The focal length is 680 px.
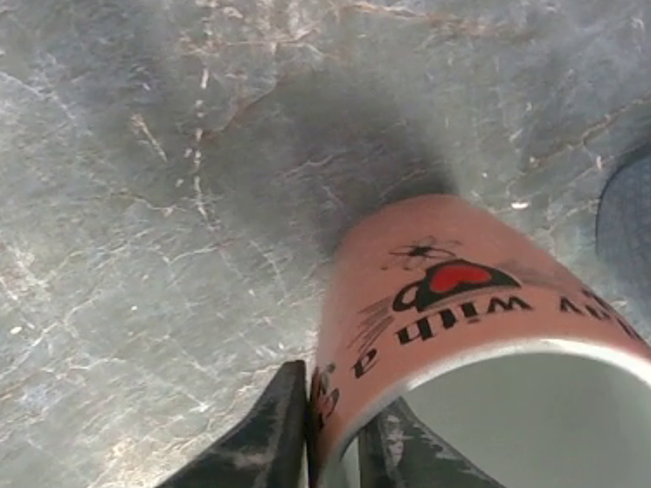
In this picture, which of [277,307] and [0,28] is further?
[277,307]

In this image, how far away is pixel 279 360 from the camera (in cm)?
19.9

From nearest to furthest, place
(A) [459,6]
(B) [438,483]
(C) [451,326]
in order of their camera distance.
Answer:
(B) [438,483]
(C) [451,326]
(A) [459,6]

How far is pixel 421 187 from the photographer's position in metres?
0.187

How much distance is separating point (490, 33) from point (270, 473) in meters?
0.129

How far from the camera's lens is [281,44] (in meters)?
0.159

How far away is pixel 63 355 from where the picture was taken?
0.584ft

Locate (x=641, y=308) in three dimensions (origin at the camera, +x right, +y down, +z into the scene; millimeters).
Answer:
(92, 19, 193)

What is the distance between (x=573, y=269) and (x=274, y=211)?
10.4 cm

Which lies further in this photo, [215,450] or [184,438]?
[184,438]

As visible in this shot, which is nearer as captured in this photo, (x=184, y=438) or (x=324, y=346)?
(x=324, y=346)

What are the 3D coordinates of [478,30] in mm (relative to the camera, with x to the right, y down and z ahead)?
(38, -53, 171)

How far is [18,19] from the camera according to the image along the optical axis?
141 millimetres

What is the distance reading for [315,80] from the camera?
0.541 ft

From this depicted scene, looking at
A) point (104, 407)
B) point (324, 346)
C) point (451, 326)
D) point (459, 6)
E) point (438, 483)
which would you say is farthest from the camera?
point (104, 407)

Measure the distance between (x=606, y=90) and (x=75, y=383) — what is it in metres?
0.168

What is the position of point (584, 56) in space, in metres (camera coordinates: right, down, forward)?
(0.070, -0.050, 0.183)

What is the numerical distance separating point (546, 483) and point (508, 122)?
9.5cm

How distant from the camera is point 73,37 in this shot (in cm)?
14.5

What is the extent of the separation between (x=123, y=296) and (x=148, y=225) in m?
0.021

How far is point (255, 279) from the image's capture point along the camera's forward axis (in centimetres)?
18.5

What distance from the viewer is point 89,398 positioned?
0.611ft

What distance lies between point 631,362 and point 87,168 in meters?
0.122
